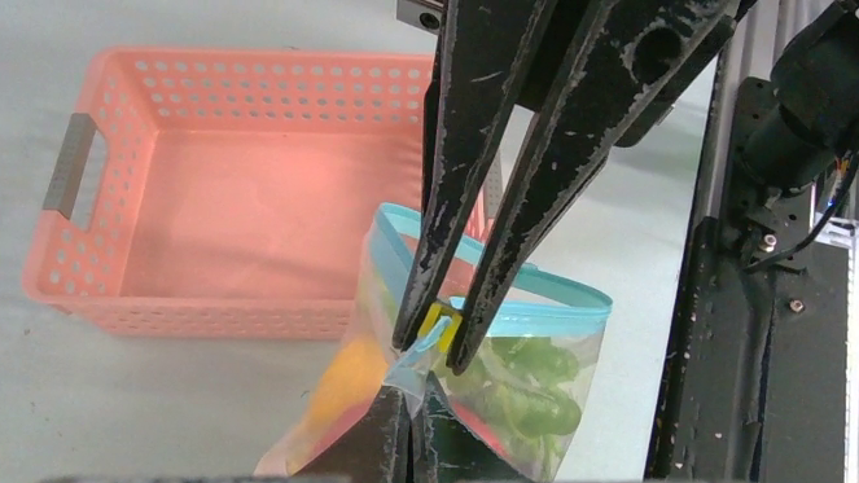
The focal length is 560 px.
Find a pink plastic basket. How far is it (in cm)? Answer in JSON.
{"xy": [261, 139], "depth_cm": 47.9}
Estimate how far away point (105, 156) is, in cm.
40.5
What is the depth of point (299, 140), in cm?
48.1
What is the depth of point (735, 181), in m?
0.469
